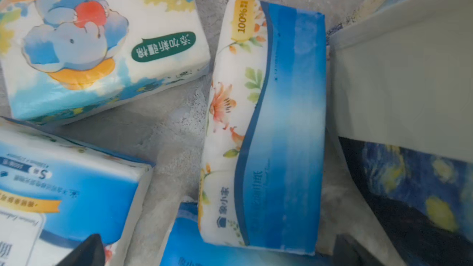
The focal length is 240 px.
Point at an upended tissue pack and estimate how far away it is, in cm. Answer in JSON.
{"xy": [262, 158], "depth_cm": 13.9}
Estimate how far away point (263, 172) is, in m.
0.14
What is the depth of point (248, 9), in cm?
15.6
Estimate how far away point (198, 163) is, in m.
0.22
